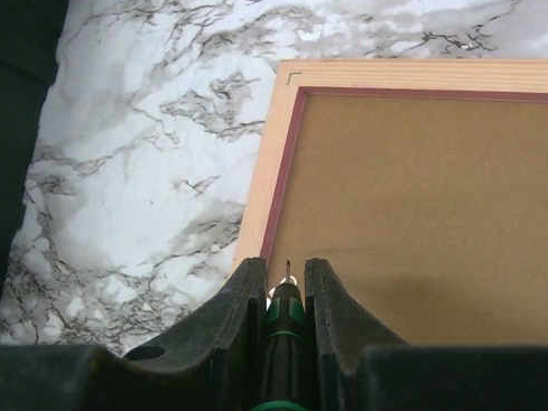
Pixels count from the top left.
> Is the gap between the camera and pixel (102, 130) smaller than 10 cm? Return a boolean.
false
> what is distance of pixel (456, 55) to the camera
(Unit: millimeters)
214 mm
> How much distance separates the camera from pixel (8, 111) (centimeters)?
33.8 cm
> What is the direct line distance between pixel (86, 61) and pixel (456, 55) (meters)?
0.278 m
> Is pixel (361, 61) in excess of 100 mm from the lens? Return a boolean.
true
